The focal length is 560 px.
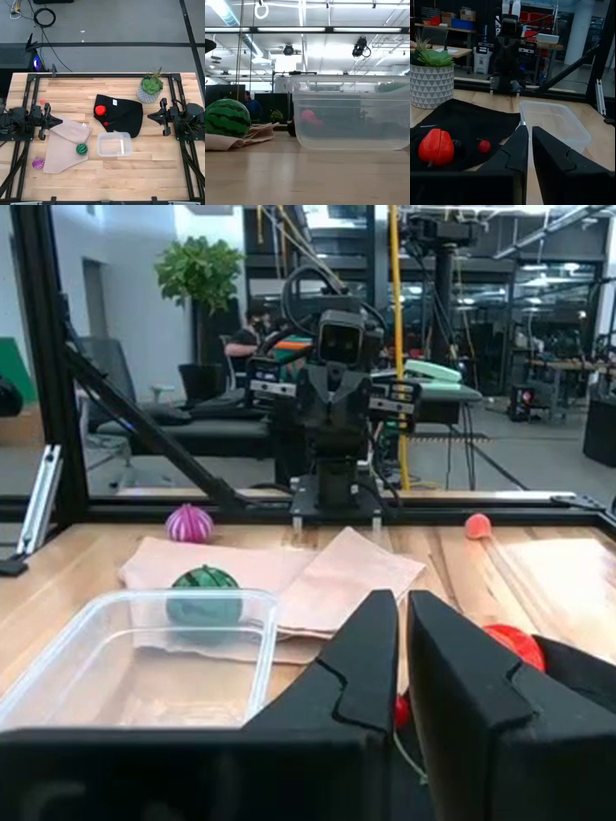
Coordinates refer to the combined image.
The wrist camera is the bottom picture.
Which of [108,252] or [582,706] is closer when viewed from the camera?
[582,706]

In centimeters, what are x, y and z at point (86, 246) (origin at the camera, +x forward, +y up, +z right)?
(416.6, 192.6, -158.9)

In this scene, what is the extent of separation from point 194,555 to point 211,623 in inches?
10.43

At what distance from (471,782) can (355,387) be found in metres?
0.52

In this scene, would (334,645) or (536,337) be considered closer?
(334,645)

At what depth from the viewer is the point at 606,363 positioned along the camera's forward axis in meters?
4.23

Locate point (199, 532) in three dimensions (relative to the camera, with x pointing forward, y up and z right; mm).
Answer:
(688, -24, -129)

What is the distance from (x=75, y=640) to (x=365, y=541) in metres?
0.38

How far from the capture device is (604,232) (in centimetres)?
433.7

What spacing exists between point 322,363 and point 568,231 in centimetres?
485.2

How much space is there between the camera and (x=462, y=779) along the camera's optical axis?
74mm

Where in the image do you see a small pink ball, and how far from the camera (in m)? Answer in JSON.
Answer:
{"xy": [478, 525], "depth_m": 0.712}

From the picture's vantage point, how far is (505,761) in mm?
60

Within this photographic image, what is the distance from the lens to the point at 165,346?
4304 millimetres

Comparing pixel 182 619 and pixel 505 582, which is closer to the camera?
pixel 182 619

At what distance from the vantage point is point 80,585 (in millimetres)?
594

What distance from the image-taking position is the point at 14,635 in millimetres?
504

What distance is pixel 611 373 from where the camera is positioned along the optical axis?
4.02m
